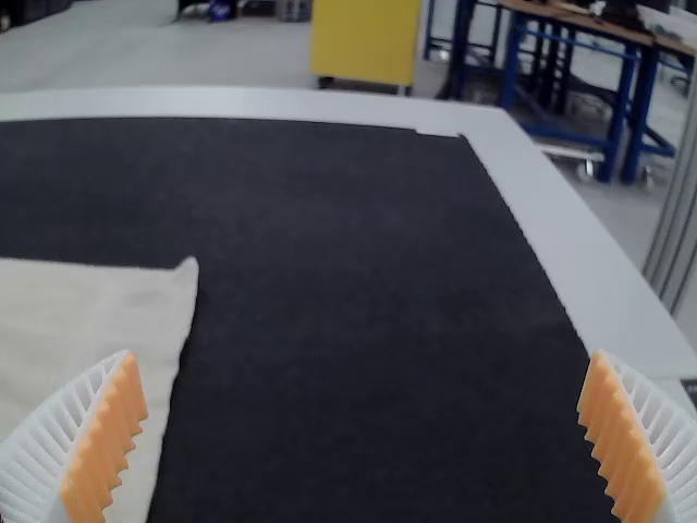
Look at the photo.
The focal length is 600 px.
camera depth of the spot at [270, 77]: 3.732 m
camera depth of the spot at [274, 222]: 0.580 m
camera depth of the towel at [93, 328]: 0.406 m
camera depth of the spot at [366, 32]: 3.399 m
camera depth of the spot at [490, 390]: 0.396 m
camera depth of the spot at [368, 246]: 0.556 m
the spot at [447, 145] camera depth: 0.838 m
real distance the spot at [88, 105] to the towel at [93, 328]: 0.680 m
